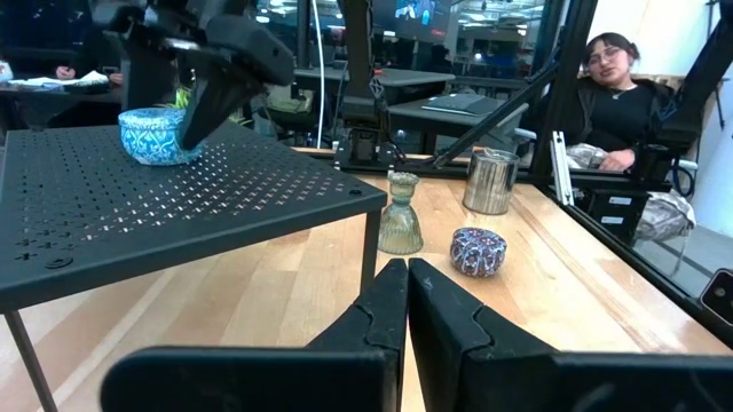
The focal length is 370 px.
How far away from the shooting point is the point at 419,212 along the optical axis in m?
0.592

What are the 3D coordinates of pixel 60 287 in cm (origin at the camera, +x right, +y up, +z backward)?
(-13.4, -3.4, -15.9)

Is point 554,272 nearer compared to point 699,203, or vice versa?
point 554,272

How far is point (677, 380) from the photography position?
0.035 metres

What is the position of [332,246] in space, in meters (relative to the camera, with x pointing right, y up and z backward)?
(-0.047, -0.047, -0.471)

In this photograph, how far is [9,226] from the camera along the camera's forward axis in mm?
194

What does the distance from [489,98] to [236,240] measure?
1.406 metres

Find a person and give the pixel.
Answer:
(614,79)

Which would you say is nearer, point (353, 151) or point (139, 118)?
point (139, 118)

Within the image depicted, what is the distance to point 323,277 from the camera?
409 mm

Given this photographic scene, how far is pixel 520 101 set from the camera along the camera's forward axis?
0.718 metres

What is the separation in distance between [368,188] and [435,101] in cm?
110.9

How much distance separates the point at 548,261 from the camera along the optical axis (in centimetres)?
47.2

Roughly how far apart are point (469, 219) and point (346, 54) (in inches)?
14.29

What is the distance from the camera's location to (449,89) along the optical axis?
1641mm

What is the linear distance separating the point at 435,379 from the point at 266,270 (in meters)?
0.364

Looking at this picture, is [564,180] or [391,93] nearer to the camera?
[564,180]

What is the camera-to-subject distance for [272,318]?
0.341m
